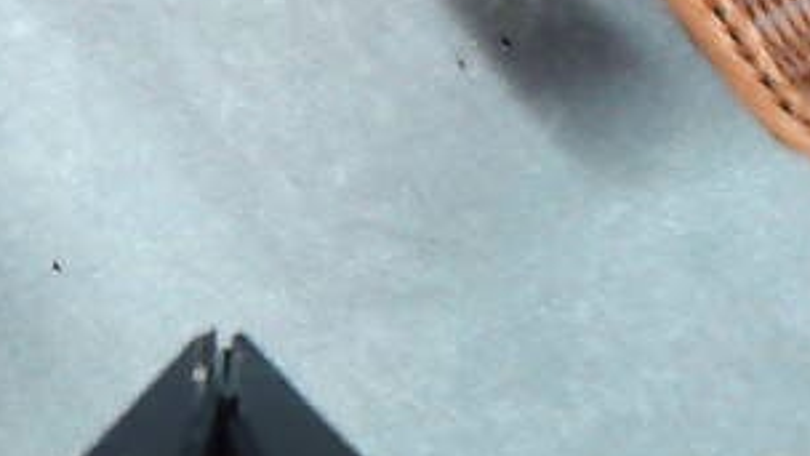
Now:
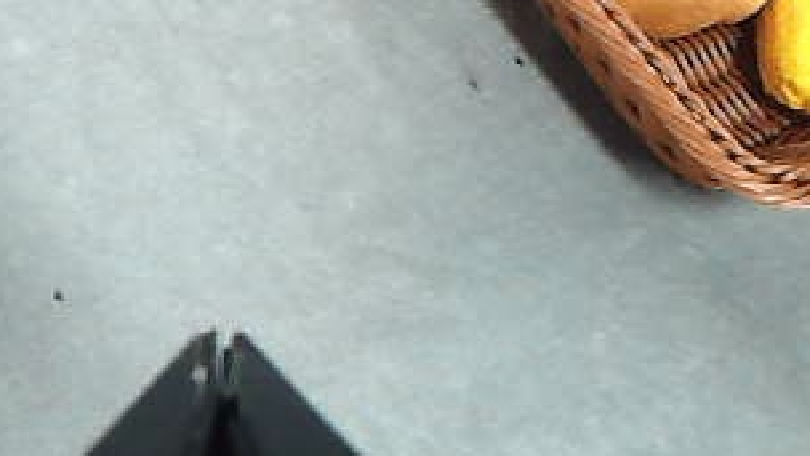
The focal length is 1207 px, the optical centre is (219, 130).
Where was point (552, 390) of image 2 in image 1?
[538, 357]
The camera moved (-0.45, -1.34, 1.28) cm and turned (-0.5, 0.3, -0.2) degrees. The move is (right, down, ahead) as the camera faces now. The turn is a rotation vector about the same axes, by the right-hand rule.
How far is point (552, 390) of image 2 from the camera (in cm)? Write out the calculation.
In image 1: (538, 357)
Lens distortion: small
Corrected for the turn = (538, 357) rotated by (0.5, -0.3, 0.2) degrees = (530, 347)
Shift in y = 347 − 390 = -43 px
Pixels from centre = 347 − 130 = 217 px
Depth = (focal length × move down − pixels from centre × move ahead) ÷ shift = (1207 × (-1.34) − 217 × 1.28) ÷ (-43) = (-1617.38 − 277.76) ÷ (-43) = -1895.14 ÷ (-43) = 44.1 cm
